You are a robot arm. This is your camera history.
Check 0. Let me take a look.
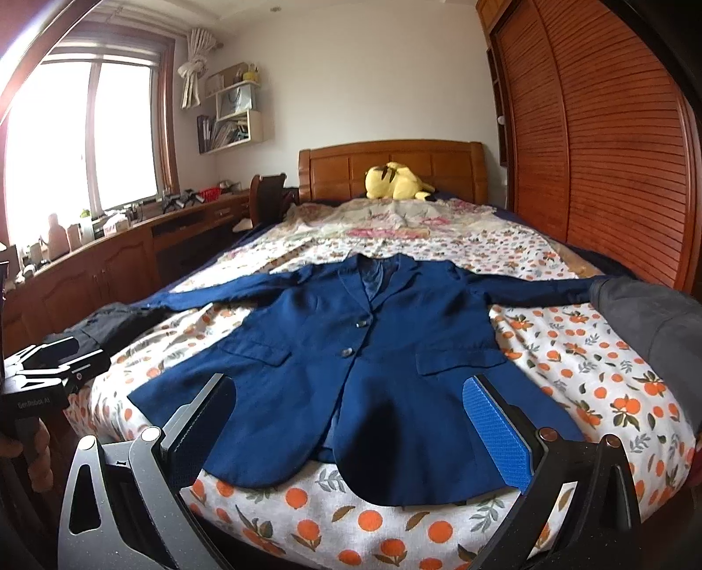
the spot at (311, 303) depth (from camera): 36 centimetres
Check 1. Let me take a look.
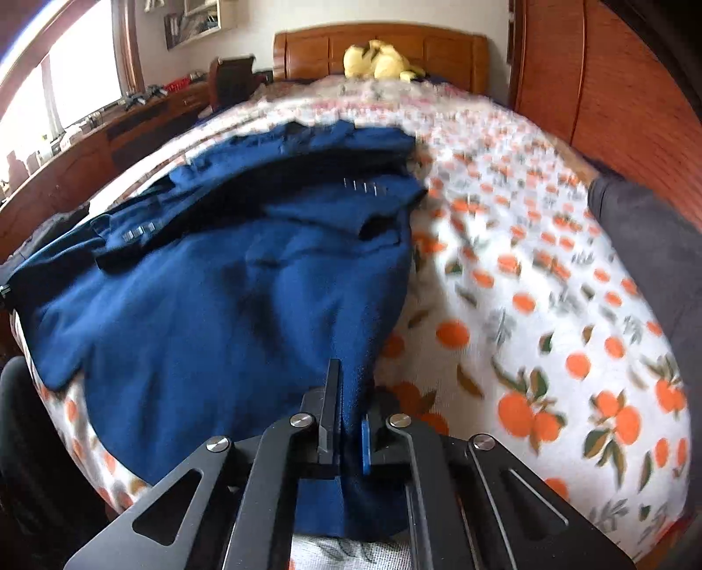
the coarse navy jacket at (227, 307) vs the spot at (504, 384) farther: the coarse navy jacket at (227, 307)
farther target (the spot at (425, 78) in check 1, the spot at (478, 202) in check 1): the spot at (425, 78) in check 1
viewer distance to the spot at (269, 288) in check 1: 18 centimetres
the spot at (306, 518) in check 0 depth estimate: 12 centimetres
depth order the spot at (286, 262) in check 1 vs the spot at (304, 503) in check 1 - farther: the spot at (286, 262) in check 1
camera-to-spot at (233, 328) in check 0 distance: 34 centimetres
